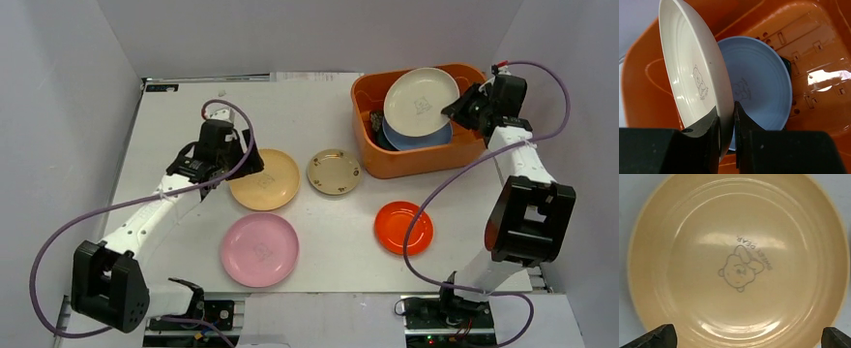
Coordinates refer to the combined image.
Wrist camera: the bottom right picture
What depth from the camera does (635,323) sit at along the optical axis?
0.259m

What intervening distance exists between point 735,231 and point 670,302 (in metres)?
0.087

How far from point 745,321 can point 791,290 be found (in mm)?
56

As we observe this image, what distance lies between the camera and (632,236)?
235mm

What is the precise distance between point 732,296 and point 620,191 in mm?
129

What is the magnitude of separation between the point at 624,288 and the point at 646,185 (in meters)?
0.089

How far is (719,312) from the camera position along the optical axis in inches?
10.70

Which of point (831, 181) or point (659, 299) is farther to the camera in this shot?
point (831, 181)

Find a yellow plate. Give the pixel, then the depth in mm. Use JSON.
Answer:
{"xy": [739, 263], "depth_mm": 277}

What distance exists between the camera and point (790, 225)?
28.8 centimetres

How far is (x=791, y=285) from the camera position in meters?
0.289

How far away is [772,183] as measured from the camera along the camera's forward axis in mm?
280

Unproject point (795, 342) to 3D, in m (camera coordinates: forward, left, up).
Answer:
(0.280, -0.060, -0.080)

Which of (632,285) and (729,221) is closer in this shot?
(632,285)

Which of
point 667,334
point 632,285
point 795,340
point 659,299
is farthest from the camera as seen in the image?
point 795,340

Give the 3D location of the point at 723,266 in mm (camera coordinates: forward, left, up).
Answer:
(274, 10, -5)

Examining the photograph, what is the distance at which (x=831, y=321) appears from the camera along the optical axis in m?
0.276

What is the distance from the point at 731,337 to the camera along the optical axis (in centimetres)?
27.3
